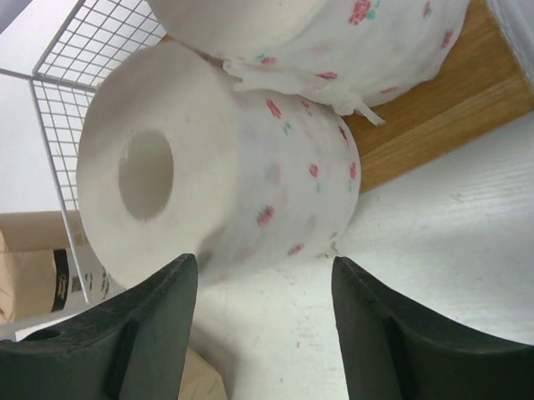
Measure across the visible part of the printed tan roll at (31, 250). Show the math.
Actual size: about 8.4 cm
Endpoints: (24, 213), (45, 313)
Size in the image = sqrt((45 - 24)^2 + (313 - 213)^2) = 102 px
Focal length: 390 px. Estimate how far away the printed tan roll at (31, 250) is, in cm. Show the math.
Distance = focal length * actual size / size in the image = 390 * 8.4 / 102 = 32.1 cm
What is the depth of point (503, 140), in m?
0.201
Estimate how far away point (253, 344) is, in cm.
30.5
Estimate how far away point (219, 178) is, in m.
0.148
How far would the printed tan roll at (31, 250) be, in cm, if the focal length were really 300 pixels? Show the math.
Distance = focal length * actual size / size in the image = 300 * 8.4 / 102 = 24.7 cm
